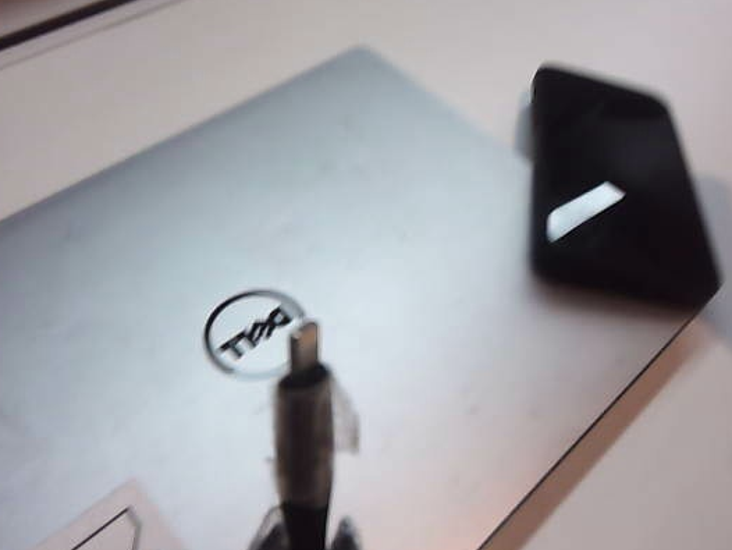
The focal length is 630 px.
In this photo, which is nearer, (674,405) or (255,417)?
(255,417)

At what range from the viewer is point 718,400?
10.56 inches

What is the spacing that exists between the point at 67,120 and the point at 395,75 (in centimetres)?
17.6

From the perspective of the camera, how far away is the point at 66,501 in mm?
204

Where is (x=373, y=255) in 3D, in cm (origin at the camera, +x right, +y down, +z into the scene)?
(0.3, -0.8, 27.5)

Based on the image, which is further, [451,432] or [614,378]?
[614,378]

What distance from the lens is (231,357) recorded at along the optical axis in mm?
240

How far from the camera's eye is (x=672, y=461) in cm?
25.0

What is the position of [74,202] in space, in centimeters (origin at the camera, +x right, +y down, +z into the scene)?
(-12.7, -3.1, 27.9)

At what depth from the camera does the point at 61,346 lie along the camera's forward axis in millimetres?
237

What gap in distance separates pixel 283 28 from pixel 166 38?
0.071m

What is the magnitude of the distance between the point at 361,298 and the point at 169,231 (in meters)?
0.088

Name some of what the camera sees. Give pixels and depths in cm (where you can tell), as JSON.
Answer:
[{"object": "laptop", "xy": [124, 362], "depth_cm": 23.5}, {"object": "cable", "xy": [305, 425]}]

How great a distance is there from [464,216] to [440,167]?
0.032m

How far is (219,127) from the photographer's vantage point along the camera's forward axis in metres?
0.315

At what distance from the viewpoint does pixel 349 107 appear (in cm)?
33.1

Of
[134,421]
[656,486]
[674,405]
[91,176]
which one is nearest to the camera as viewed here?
[134,421]

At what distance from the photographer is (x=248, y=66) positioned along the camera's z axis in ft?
1.238
